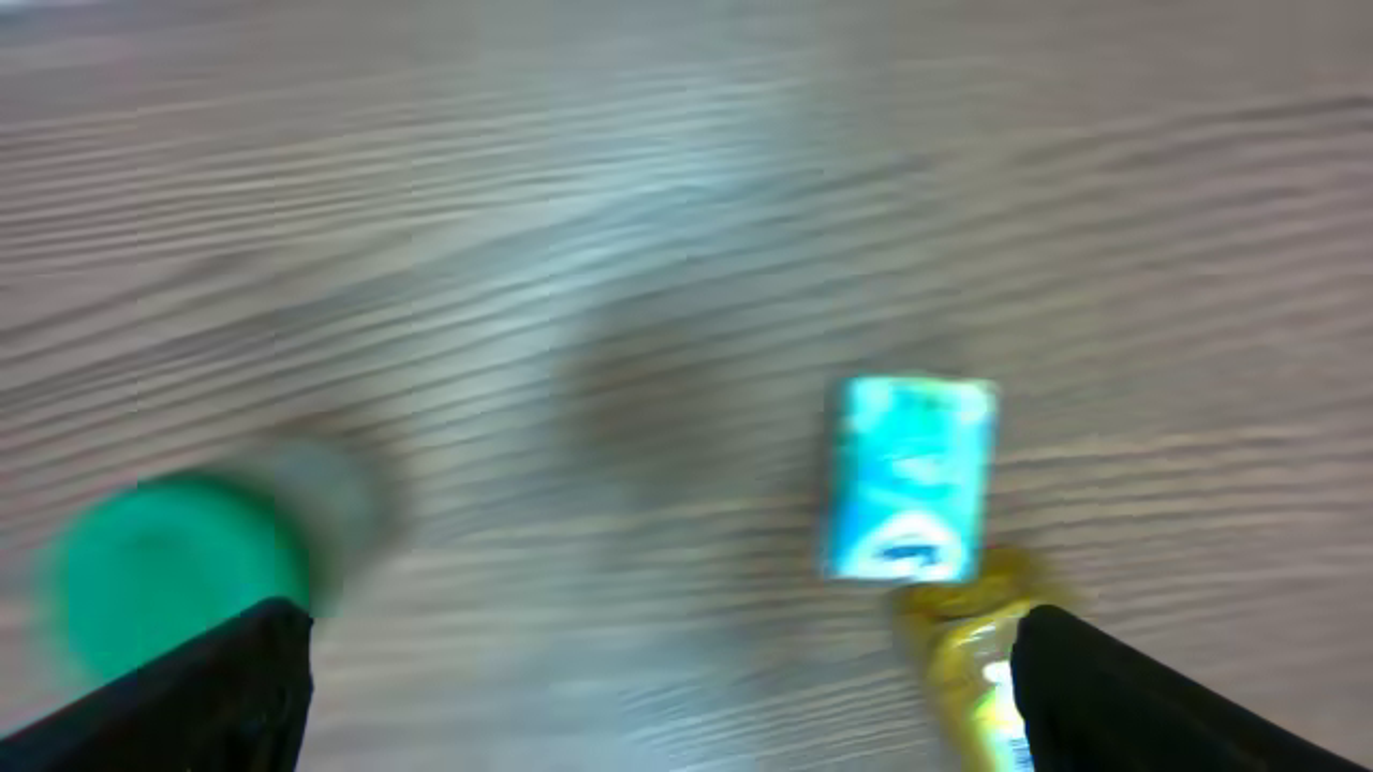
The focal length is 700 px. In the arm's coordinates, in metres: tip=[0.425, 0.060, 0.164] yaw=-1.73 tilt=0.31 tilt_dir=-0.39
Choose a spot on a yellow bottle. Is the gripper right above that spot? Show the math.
Yellow bottle: pixel (955, 618)
Where the gripper would land: (649, 417)
Error right in the picture ≈ 0.113 m
Error up in the picture ≈ -0.072 m
Picture right, in the arm's axes = (cos(yaw), sin(yaw)) = (cos(-1.73), sin(-1.73)) = (-0.159, -0.987)
Picture up, in the arm's axes = (-sin(yaw), cos(yaw)) = (0.987, -0.159)
Move = error right · picture right + error up · picture up = 0.113 · (-0.159, -0.987) + (-0.072) · (0.987, -0.159) = (-0.089, -0.100) m
Goal = tip + move = (0.425, 0.060) + (-0.089, -0.100) = (0.336, -0.040) m
Distance to move = √((-0.089)² + (-0.100)²) = 0.134 m
Lined up (within 0.02 m)? 0.134 ≥ 0.02, so no
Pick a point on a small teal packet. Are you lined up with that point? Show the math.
Small teal packet: pixel (917, 421)
Where the gripper would land: (649, 417)
Error right in the picture ≈ 0.093 m
Error up in the picture ≈ 0.003 m
Picture right, in the arm's axes = (cos(yaw), sin(yaw)) = (cos(-1.73), sin(-1.73)) = (-0.159, -0.987)
Picture up, in the arm's axes = (-sin(yaw), cos(yaw)) = (0.987, -0.159)
Move = error right · picture right + error up · picture up = 0.093 · (-0.159, -0.987) + 0.003 · (0.987, -0.159) = (-0.012, -0.092) m
Goal = tip + move = (0.425, 0.060) + (-0.012, -0.092) = (0.413, -0.032) m
Distance to move = √((-0.012)² + (-0.092)²) = 0.093 m
Lined up (within 0.02 m)? 0.093 ≥ 0.02, so no
